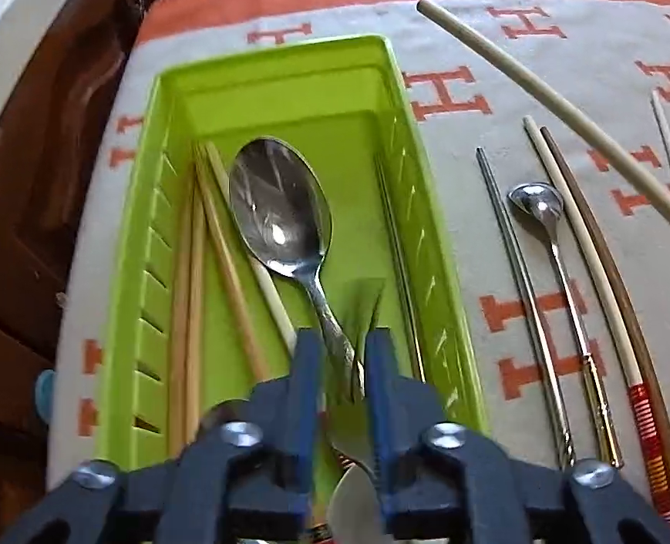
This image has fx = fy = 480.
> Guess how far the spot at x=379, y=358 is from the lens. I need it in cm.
11.0 cm.
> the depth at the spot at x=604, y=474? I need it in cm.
6.8 cm.
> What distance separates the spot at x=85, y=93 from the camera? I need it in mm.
338 mm.
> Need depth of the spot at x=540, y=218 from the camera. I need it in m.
0.204 m.
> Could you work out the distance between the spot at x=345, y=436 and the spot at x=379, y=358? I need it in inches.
2.2 in.
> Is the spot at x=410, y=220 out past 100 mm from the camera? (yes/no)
Yes.
